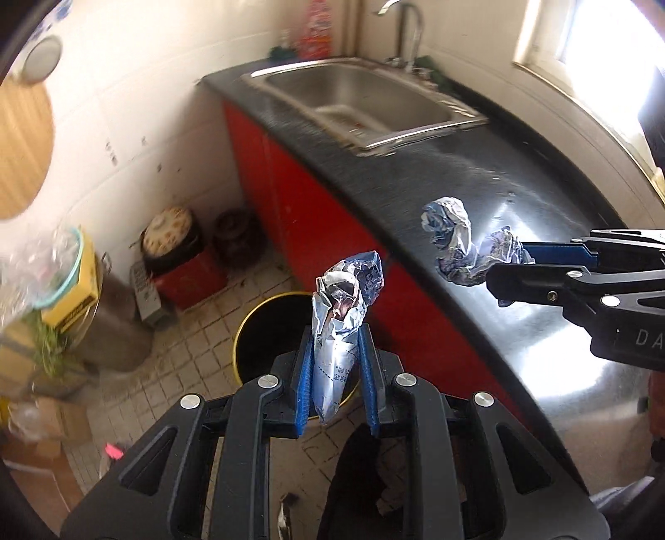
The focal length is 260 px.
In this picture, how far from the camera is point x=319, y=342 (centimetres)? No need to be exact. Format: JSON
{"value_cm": 10}

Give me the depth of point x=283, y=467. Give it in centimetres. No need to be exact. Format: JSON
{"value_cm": 68}

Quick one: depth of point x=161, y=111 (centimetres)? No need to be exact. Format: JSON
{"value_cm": 56}

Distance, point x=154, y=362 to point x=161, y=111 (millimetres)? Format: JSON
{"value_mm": 954}

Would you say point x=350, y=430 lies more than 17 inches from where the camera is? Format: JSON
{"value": true}

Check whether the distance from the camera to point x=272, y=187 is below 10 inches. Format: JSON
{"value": false}

